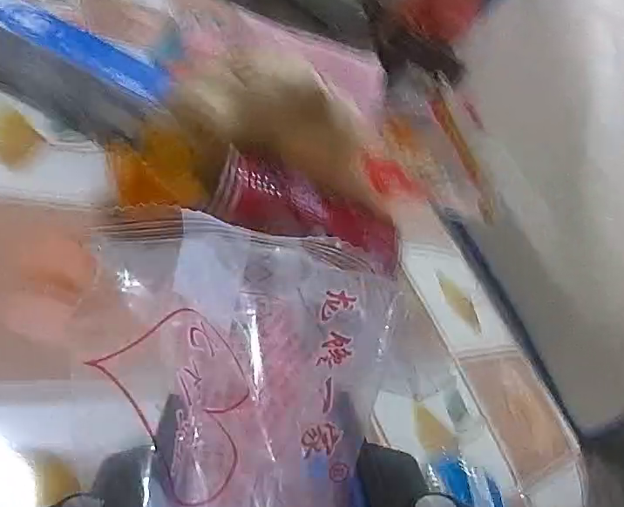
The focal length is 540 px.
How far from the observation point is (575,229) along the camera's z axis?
1493mm

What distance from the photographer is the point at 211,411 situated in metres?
0.100

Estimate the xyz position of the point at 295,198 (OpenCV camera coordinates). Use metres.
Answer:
(-0.007, -0.024, 0.228)

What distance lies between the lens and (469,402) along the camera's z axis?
0.313 meters

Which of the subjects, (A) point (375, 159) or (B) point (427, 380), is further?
(B) point (427, 380)

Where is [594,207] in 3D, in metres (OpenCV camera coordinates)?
(0.861, -0.146, 1.455)

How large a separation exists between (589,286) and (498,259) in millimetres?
331

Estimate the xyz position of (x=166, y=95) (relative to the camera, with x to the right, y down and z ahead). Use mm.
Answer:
(-69, -77, 244)

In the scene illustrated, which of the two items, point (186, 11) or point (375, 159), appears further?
point (186, 11)

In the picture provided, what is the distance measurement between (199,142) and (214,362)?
16.4cm

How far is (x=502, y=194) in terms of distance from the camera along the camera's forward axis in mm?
1699

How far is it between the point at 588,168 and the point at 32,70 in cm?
160.7

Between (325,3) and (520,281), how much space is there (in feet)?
3.320

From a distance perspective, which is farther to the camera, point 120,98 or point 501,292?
point 501,292

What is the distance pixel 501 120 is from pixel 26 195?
70.08 inches

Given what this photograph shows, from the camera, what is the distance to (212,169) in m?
0.247

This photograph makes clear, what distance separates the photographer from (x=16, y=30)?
24.6cm

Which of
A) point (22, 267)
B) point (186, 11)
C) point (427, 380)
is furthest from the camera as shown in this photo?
point (186, 11)

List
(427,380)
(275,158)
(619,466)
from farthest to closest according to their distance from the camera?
(619,466) → (427,380) → (275,158)

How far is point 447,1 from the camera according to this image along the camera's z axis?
1.410 m

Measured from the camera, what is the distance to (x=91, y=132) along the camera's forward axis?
0.278 metres

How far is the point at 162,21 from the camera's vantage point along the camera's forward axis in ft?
1.445

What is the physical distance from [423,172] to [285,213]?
0.086 meters
